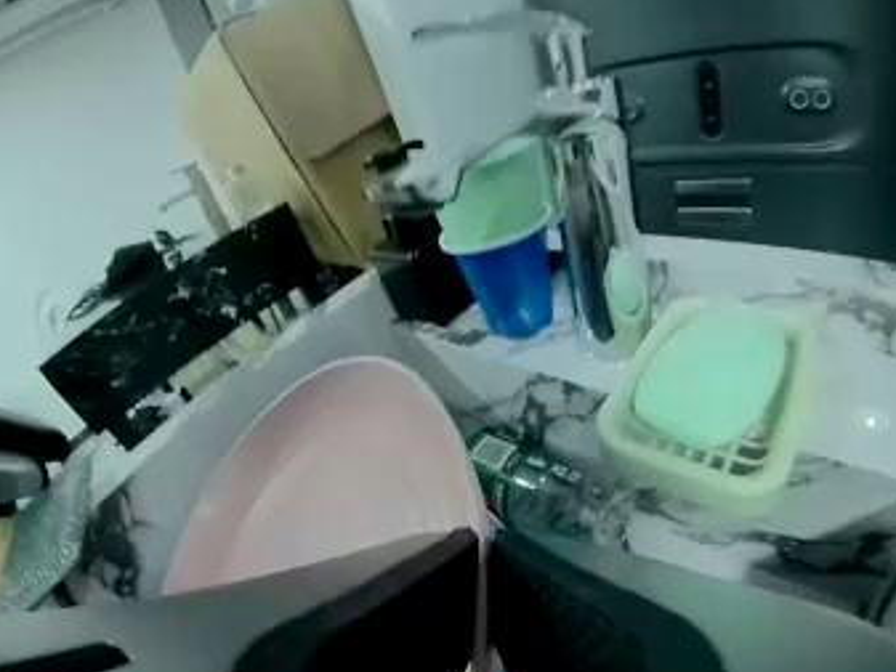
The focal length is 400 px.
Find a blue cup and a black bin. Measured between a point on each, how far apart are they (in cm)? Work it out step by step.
Blue cup: at (506, 280), depth ≈ 24.9 cm
Black bin: at (756, 86), depth ≈ 36.7 cm
Difference across the image ≈ 38.7 cm
Depth difference = 36.7 − 24.9 = 11.8 cm
Distance = √(difference across the image² + depth difference²) = √(38.7² + 11.8²) = 40.5 cm
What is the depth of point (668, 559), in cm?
24.3
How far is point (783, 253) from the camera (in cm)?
20.0
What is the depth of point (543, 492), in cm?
26.1
